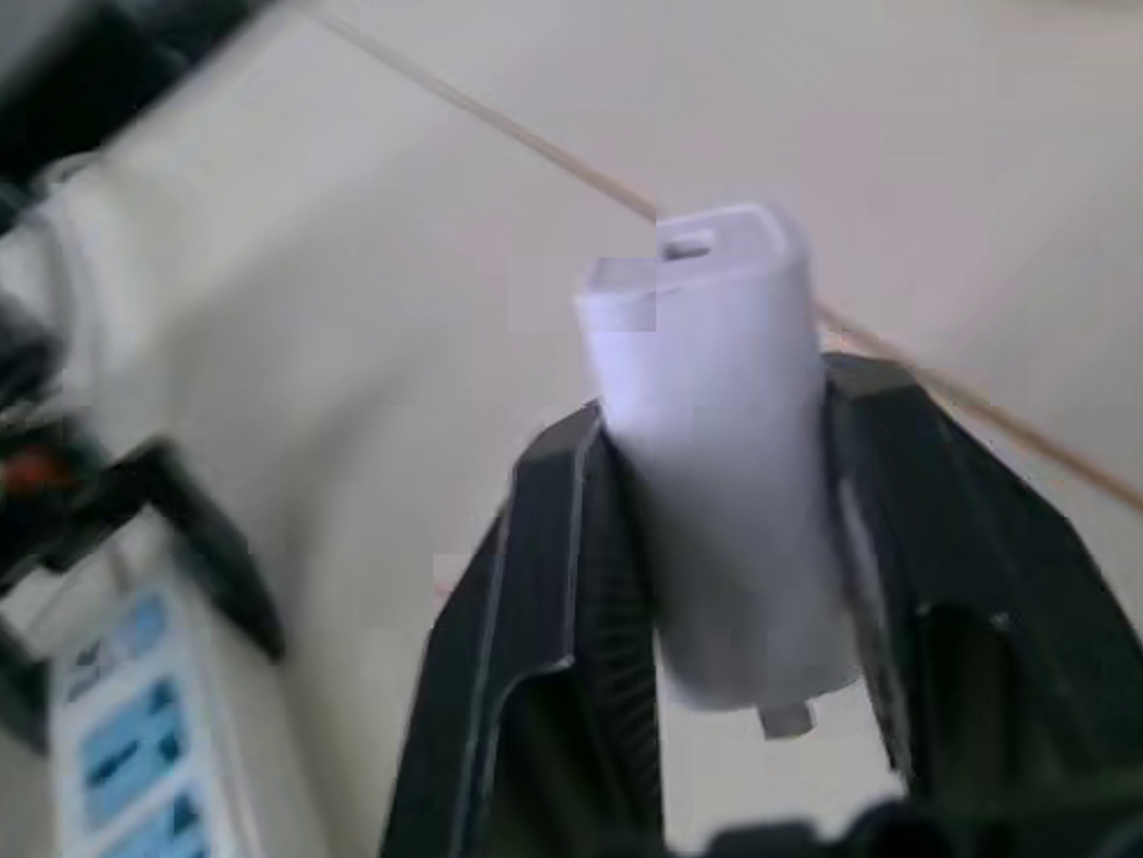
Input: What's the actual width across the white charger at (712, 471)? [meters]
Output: Around 0.018 m
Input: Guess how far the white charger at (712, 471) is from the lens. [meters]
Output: Around 0.082 m
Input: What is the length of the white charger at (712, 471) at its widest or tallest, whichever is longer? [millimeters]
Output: Around 55 mm
